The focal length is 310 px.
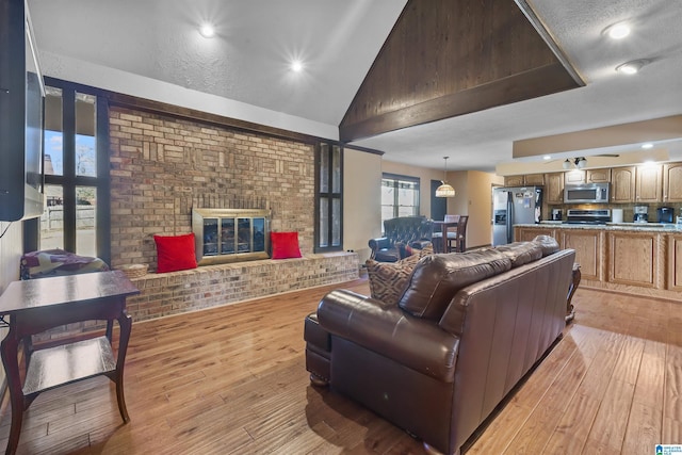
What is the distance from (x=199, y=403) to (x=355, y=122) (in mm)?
4411

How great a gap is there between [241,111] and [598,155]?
20.0 ft

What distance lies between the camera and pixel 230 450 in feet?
4.97

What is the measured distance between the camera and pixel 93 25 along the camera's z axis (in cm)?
293

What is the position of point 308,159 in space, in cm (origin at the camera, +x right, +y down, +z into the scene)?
(-54, -113, 517)

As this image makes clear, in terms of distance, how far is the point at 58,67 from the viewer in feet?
9.96

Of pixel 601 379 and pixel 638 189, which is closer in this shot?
pixel 601 379

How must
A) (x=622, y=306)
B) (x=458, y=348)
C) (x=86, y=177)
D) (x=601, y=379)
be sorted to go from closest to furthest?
(x=458, y=348), (x=601, y=379), (x=86, y=177), (x=622, y=306)

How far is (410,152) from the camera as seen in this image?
21.6 feet

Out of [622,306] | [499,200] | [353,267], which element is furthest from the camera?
[499,200]

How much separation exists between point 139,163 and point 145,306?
158 centimetres

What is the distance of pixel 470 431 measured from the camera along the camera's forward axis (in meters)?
1.51

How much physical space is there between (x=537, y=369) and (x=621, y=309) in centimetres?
232

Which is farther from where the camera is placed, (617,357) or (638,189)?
(638,189)

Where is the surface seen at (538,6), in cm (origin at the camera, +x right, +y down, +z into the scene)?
(128, -143, 202)

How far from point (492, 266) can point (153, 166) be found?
3668 mm

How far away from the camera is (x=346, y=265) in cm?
523

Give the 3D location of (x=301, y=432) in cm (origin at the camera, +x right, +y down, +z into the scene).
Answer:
(-21, 107, 163)

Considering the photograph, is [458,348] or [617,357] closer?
[458,348]

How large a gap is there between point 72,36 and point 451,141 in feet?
16.9

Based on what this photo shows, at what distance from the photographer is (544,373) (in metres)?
2.23

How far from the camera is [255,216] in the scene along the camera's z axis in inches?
177

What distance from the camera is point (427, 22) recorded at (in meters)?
3.99
